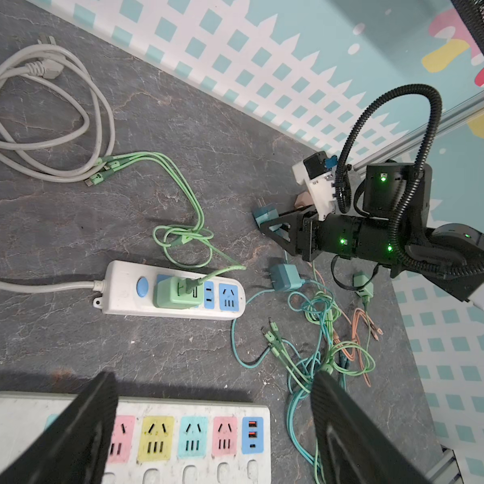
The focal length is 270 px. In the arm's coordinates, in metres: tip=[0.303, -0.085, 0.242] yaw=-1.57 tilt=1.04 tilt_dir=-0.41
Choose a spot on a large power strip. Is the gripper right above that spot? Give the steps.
Large power strip: at (178, 441)
Spot straight below the gripper: (76, 379)
Gap right in the image: about 0.101 m
Gap up in the image: about -0.053 m
Image right, in the arm's axes = (cos(yaw), sin(yaw)) = (cos(-1.57), sin(-1.57)) = (0.001, -1.000)
Image up, in the arm's axes = (-sin(yaw), cos(yaw)) = (1.000, 0.001)
Move = gap right * image right + gap up * image up = 0.101 * (0.001, -1.000) + (-0.053) * (1.000, 0.001) = (-0.053, -0.101) m
Goal = tip + move = (0.303, -0.085) + (-0.053, -0.101) = (0.250, -0.186) m
Length of the move = sqrt((-0.053)^2 + (-0.101)^2) = 0.114 m
Lined up (within 0.02 m)? 0.114 >= 0.02, so no
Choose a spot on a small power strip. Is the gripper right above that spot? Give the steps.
Small power strip: at (132, 279)
Spot straight below the gripper: (76, 379)
Gap right in the image: about 0.035 m
Gap up in the image: about 0.093 m
Image right, in the arm's axes = (cos(yaw), sin(yaw)) = (cos(-1.57), sin(-1.57)) = (0.001, -1.000)
Image up, in the arm's axes = (-sin(yaw), cos(yaw)) = (1.000, 0.001)
Move = gap right * image right + gap up * image up = 0.035 * (0.001, -1.000) + 0.093 * (1.000, 0.001) = (0.093, -0.035) m
Goal = tip + move = (0.303, -0.085) + (0.093, -0.035) = (0.396, -0.120) m
Length of the move = sqrt(0.093^2 + (-0.035)^2) = 0.099 m
Lined up (within 0.02 m)? 0.099 >= 0.02, so no
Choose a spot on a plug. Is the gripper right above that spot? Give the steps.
Plug: at (286, 279)
Spot straight below the gripper: (76, 379)
Gap right in the image: about 0.295 m
Gap up in the image: about 0.136 m
Image right, in the arm's axes = (cos(yaw), sin(yaw)) = (cos(-1.57), sin(-1.57)) = (0.001, -1.000)
Image up, in the arm's axes = (-sin(yaw), cos(yaw)) = (1.000, 0.001)
Move = gap right * image right + gap up * image up = 0.295 * (0.001, -1.000) + 0.136 * (1.000, 0.001) = (0.136, -0.295) m
Goal = tip + move = (0.303, -0.085) + (0.136, -0.295) = (0.439, -0.380) m
Length of the move = sqrt(0.136^2 + (-0.295)^2) = 0.325 m
Lined up (within 0.02 m)? 0.325 >= 0.02, so no
